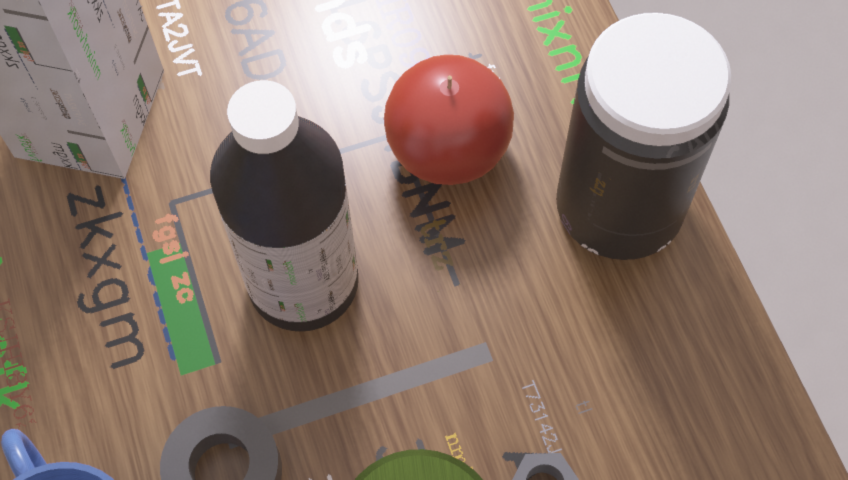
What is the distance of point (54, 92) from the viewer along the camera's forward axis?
0.66 meters

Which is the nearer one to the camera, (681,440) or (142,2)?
(681,440)

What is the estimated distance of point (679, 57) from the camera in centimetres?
60.3

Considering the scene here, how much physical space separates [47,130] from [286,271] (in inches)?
7.25

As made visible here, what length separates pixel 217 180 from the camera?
22.99 inches

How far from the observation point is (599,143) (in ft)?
2.01

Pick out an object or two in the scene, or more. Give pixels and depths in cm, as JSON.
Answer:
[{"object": "bottle", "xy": [285, 210], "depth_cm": 57.4}]

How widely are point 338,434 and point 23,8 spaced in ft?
0.90

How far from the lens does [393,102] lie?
698 mm

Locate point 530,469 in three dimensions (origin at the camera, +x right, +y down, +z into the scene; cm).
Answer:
(5.6, 12.0, 64.6)

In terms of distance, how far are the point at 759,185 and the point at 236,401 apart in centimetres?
127.4

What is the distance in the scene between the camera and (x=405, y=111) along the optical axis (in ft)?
2.26

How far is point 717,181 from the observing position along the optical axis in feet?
5.91

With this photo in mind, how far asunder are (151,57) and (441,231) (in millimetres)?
205

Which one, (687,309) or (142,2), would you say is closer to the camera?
(687,309)

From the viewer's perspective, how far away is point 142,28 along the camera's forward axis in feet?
2.37

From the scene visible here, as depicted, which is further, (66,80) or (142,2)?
(142,2)

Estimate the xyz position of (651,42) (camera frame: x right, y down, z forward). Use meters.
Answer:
(0.112, -0.097, 0.606)
